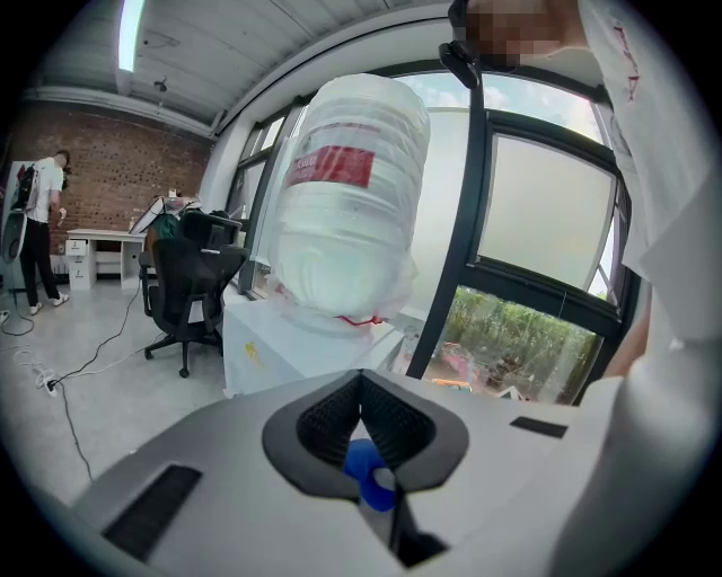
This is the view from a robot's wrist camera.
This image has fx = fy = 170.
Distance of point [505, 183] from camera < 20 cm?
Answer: No
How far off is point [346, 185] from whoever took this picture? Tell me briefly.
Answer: 20.0 cm from the camera.
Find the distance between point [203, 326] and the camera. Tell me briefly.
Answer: 86.8 cm.
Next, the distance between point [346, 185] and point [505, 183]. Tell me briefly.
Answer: Looks like 84.0 cm.
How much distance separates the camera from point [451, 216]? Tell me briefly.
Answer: Maybe 70.9 cm.
